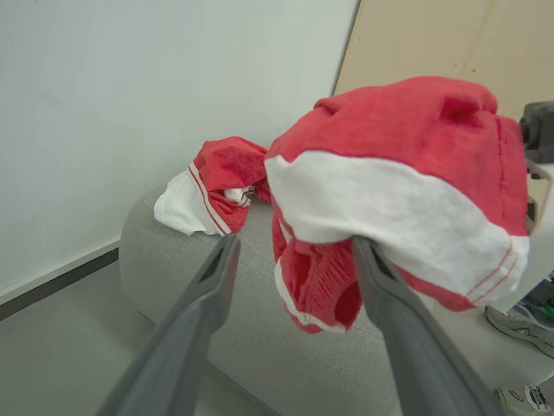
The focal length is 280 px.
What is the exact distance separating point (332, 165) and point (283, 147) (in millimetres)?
29

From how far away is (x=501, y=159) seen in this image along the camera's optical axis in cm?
13.7

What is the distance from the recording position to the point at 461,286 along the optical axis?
0.403 ft

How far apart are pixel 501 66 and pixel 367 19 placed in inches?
25.40

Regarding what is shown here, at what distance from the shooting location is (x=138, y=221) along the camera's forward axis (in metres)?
0.496

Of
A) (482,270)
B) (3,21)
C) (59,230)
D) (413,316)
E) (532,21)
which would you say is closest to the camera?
(413,316)

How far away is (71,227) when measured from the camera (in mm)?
647

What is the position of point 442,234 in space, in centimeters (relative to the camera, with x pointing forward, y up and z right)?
(11.3, -1.1, 6.9)

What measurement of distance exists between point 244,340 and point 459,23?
5.036 ft

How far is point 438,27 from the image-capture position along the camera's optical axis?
4.069ft

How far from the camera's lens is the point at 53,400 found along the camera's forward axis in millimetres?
480

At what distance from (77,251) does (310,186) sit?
29.87 inches

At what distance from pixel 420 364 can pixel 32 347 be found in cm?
75.5

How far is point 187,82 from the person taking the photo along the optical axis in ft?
2.488

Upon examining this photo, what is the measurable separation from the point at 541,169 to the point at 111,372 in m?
0.707

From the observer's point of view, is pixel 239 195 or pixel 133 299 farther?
pixel 133 299

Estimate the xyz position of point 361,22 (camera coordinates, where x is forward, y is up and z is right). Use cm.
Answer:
(137.8, 91.2, 41.6)

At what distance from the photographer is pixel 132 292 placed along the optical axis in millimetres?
542

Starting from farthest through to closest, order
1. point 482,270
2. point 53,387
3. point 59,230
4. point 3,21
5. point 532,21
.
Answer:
1. point 532,21
2. point 59,230
3. point 53,387
4. point 3,21
5. point 482,270

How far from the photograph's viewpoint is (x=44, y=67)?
0.487 meters

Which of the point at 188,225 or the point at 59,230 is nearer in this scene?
the point at 188,225

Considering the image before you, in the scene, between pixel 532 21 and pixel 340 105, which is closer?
pixel 340 105

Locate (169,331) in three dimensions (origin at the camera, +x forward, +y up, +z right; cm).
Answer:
(6.8, -3.0, -2.6)
